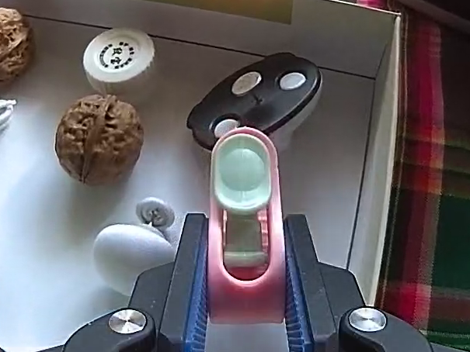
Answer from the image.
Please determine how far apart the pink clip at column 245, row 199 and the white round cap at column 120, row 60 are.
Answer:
~7.7 centimeters
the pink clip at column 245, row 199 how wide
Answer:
1.7 centimeters, roughly.
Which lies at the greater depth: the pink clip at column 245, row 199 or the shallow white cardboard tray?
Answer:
It would be the shallow white cardboard tray.
